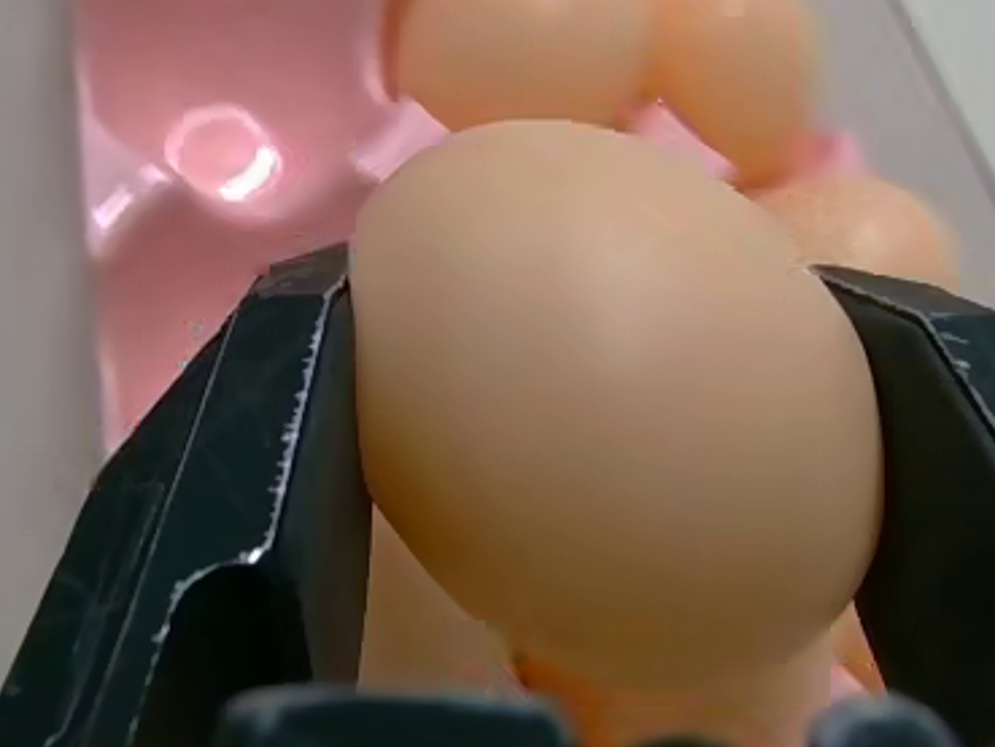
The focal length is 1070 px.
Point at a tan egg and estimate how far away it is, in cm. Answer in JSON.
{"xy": [621, 435], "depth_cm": 7.3}
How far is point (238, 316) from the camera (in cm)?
7.8
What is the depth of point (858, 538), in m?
0.077
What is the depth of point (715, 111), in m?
0.189
